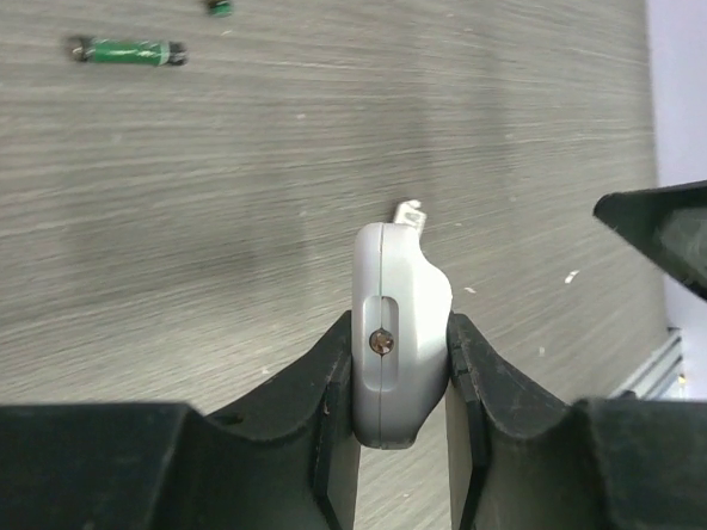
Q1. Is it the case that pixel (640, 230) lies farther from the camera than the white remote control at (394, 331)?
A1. Yes

